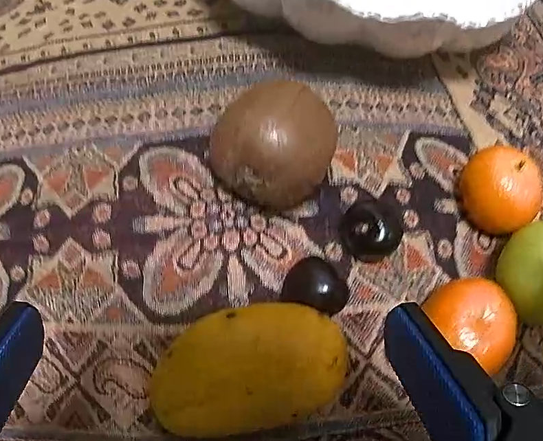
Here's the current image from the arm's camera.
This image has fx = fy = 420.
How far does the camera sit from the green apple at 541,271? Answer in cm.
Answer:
I'd estimate 16.0 cm.
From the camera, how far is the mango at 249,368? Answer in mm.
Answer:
That's 140 mm.
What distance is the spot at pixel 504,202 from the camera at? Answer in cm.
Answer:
That's 18.6 cm.
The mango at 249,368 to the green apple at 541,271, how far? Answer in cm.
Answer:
It's about 13.2 cm.
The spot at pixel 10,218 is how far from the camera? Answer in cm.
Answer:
That's 19.0 cm.
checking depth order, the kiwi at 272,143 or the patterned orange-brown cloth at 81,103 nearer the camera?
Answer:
That's the kiwi.
